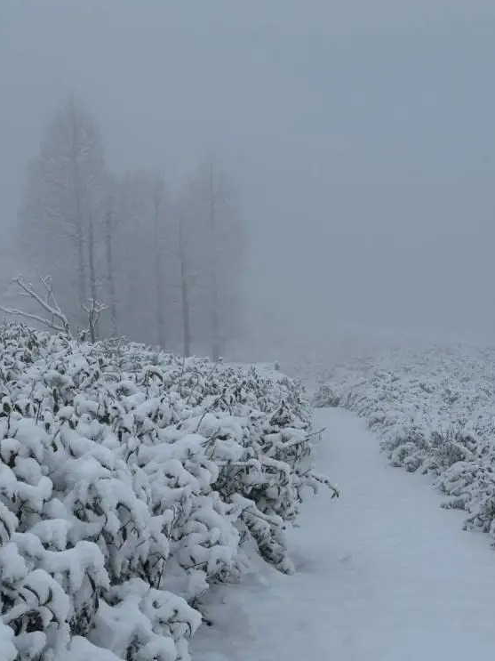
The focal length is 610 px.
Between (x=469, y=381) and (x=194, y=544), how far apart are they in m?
21.0

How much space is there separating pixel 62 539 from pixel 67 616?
0.89ft

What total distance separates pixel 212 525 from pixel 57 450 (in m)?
1.14

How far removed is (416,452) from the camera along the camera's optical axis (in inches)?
423

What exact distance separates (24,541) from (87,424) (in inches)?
50.5

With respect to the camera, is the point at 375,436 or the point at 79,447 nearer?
the point at 79,447

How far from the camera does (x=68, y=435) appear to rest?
2866mm

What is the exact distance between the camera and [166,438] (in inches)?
149

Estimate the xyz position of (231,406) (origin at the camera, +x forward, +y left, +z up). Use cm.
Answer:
(561, 15, -70)

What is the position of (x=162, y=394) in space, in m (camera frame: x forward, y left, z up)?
(4.55, 0.64, -0.48)

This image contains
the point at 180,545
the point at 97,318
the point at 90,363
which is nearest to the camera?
the point at 180,545

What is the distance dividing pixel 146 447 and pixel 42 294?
22.5m

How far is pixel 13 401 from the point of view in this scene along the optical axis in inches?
139

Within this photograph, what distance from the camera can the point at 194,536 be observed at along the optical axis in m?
3.38

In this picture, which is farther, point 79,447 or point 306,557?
point 306,557

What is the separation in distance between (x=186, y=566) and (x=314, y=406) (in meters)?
19.3

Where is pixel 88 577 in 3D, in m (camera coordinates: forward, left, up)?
(2.34, 0.62, -0.96)

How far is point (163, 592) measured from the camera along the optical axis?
9.10ft

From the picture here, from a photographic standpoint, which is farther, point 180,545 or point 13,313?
point 13,313

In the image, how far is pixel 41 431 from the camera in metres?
2.70

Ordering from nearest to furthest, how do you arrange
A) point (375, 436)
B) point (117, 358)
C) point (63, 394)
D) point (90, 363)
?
1. point (63, 394)
2. point (90, 363)
3. point (117, 358)
4. point (375, 436)

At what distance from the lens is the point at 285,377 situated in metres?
16.2

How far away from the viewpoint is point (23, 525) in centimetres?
237
